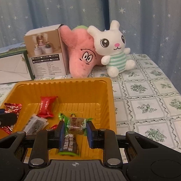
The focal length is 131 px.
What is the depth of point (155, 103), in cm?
30.5
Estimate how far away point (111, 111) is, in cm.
23.5
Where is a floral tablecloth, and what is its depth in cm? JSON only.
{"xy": [151, 104], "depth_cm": 30.6}
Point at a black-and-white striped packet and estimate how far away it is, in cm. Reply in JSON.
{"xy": [36, 124], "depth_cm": 28.8}
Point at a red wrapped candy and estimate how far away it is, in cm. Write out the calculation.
Pixel: (47, 107)
Opposite edges: (44, 117), (48, 96)
Size in pixels = √((48 − 44)² + (117 − 96)²) = 21 px
True size ≈ 5.5 cm
Depth = focal length × true size / size in pixels = 131 × 5.5 / 21 = 34.3 cm
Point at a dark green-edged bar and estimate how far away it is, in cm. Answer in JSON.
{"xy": [69, 144], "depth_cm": 24.4}
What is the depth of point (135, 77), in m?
0.42
